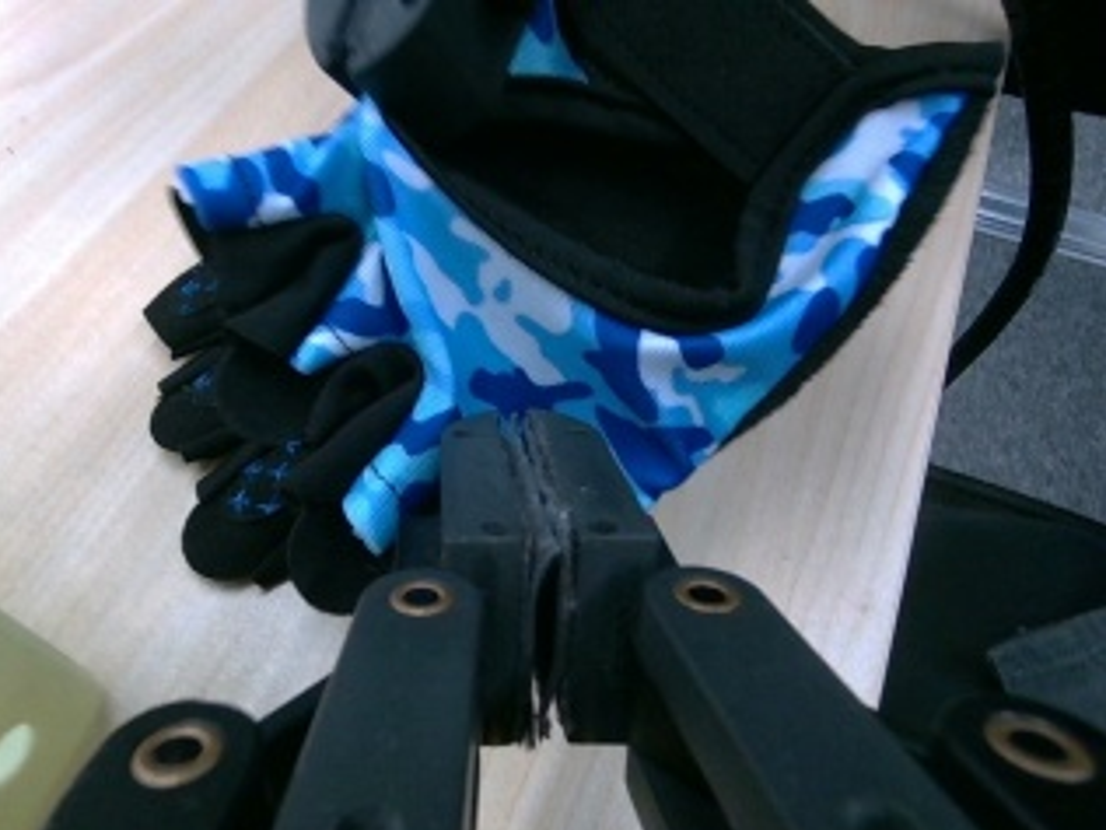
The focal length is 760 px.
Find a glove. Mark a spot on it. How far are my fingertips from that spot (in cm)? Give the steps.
Where the fingertips would meet: pixel (520, 471), depth ≈ 11.4 cm
Glove: pixel (617, 278), depth ≈ 9.9 cm
Forward = object depth − fingertip depth = 9.9 − 11.4 = -1.5 cm
Right of the fingertips ≈ 1.2 cm
Down from the fingertips ≈ -2.6 cm
Total distance = √(forward² + right² + down²) = √((-1.5)² + 1.2² + (-2.6)²) = 3.2 cm
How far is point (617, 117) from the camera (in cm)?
10.8
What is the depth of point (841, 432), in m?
0.15
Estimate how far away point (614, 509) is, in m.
0.08
